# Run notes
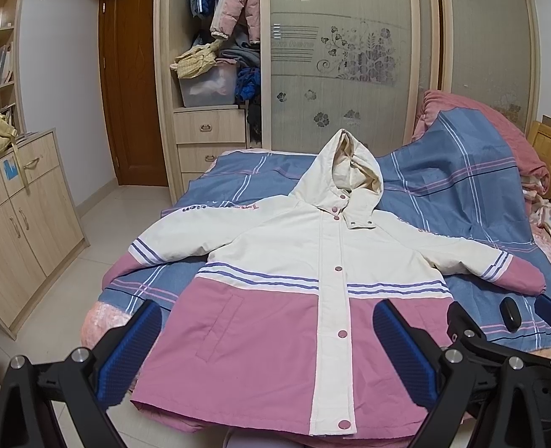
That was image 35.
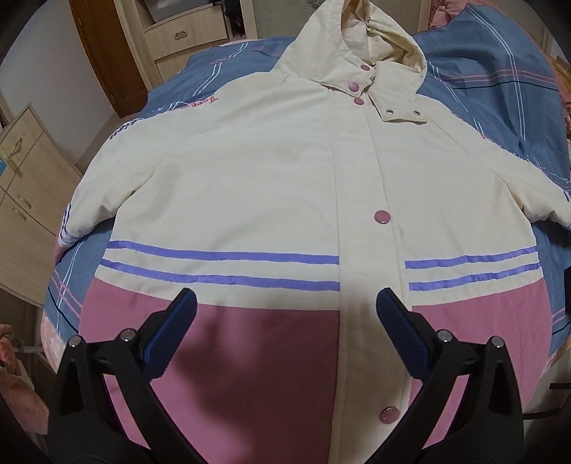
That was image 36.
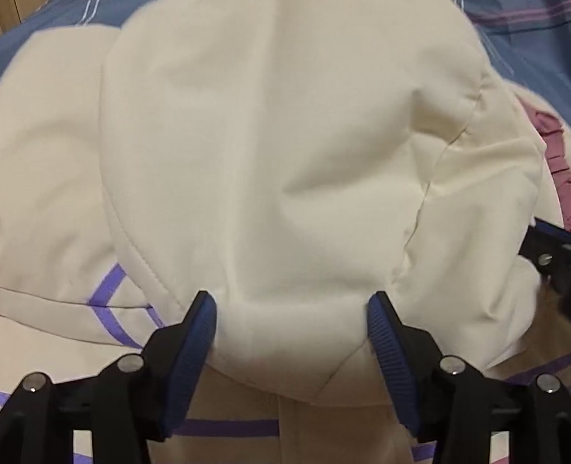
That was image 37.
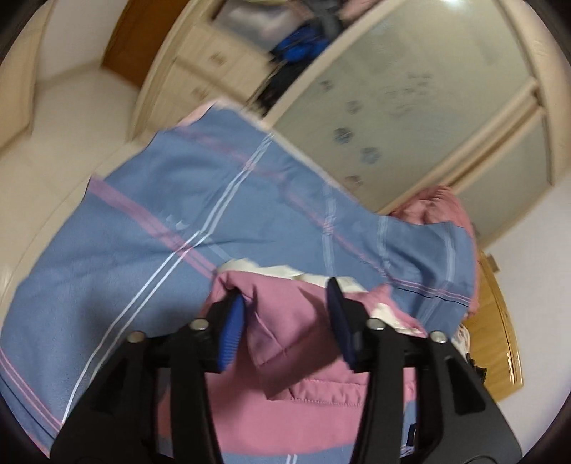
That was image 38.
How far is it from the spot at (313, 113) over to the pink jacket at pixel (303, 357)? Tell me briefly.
Estimated: 0.924 metres.
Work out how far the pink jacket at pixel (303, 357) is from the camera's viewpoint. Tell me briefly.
Looks like 0.098 metres.
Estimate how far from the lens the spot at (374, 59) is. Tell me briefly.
Around 0.628 metres.
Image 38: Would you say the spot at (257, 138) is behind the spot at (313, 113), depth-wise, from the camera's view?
No.
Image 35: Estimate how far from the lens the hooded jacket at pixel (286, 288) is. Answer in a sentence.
I'd say 0.466 metres.
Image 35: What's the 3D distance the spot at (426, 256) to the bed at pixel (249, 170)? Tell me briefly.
0.725 metres or so.
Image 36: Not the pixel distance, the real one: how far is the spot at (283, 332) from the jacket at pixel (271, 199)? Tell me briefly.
Looks like 0.112 metres.
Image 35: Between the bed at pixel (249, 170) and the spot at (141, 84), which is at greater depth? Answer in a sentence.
The spot at (141, 84) is the farther one.
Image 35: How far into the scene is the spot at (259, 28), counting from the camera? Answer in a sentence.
It's 1.067 metres away.
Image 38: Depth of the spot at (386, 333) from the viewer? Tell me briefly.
Around 0.066 metres.
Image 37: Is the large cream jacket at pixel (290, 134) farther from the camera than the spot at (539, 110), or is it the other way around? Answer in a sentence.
The spot at (539, 110) is more distant.
